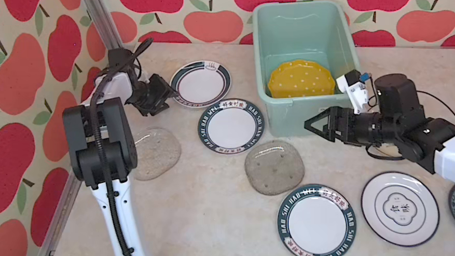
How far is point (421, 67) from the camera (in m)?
1.189
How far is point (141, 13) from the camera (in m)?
1.172
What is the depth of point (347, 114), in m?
0.709
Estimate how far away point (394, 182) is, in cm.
92.9
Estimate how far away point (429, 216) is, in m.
0.876
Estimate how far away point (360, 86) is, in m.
0.752
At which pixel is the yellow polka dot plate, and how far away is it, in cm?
(292, 79), 114.1 cm
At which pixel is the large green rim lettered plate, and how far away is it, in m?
(317, 223), 0.871 m
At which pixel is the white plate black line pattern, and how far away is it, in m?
(399, 208), 0.895 m
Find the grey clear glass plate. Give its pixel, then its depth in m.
(273, 166), 0.974 m
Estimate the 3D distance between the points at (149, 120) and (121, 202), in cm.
44.6
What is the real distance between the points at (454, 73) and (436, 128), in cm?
64.6
